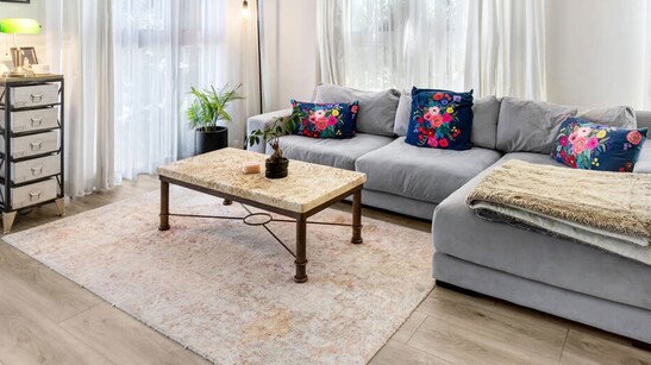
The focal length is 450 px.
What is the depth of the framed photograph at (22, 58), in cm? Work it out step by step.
Endpoints: (10, 56), (37, 56)
Real size ≈ 17.8 cm
Size in the image = 37 − 10 = 27 px
Depth = focal length × real size ÷ size in the image = 450 × 17.8 ÷ 27 = 296.7 cm
